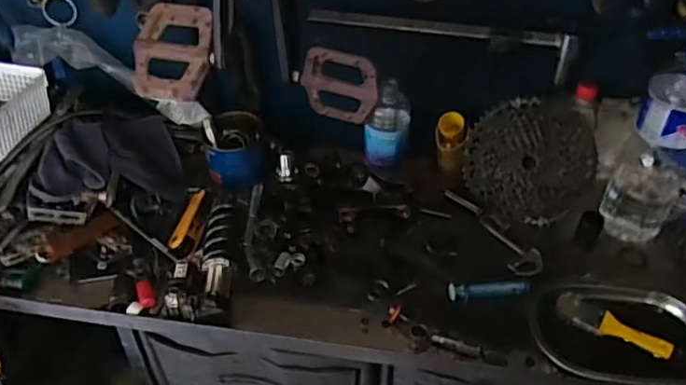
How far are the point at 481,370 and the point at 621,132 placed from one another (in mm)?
442

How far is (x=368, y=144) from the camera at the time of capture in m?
0.988

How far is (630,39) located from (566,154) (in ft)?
0.599

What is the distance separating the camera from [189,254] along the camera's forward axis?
0.867m

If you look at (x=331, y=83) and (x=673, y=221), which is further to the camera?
(x=673, y=221)

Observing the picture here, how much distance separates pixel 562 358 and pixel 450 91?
1.404ft

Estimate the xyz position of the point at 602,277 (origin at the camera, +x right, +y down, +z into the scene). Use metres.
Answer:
(0.371, 0.121, 0.857)

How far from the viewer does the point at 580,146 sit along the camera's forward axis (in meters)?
0.901

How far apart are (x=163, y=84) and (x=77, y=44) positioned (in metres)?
0.389

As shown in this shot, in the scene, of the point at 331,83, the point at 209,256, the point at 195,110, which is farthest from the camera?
the point at 195,110

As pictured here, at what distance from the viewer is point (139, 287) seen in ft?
2.630

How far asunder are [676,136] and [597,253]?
21.3cm

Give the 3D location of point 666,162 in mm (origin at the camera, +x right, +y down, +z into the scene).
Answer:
(478, -44, 885)

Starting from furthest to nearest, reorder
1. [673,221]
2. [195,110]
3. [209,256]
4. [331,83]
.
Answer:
[195,110], [673,221], [209,256], [331,83]

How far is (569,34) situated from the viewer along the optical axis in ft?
2.846

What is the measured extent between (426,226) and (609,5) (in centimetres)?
40.6

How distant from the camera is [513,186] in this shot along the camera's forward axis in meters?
0.911

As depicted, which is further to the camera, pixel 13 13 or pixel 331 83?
pixel 13 13

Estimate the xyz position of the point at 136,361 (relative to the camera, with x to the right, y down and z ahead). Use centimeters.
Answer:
(-30.9, 25.3, 89.9)

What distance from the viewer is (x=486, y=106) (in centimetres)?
93.6

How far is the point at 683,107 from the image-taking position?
767 mm

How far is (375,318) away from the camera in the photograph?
2.590 feet
